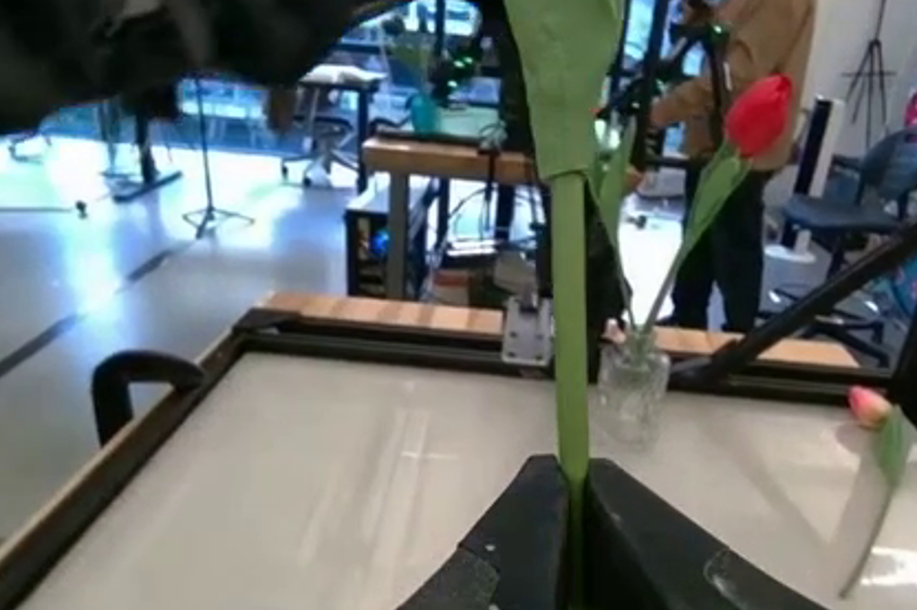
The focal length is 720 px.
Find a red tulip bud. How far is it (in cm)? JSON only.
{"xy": [757, 117], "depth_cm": 47.5}
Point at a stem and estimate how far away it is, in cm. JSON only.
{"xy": [567, 186], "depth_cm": 10.3}
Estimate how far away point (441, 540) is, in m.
0.524
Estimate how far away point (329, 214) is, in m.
4.152
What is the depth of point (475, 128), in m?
2.139
